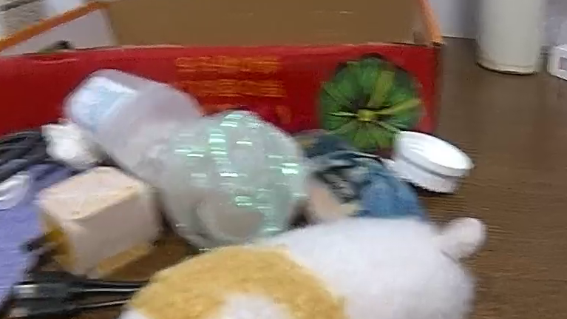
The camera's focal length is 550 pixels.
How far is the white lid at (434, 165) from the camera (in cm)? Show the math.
True size ≈ 4.0 cm
Opposite edges: (393, 145), (463, 180)
Apparent size = sqrt((463 - 393)^2 + (180 - 145)^2) = 78 px
Distance from the camera = focal length * true size / apparent size = 550 * 4.0 / 78 = 28.2 cm
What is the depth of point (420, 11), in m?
0.379
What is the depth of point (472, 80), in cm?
43.3
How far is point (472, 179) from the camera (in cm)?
28.9
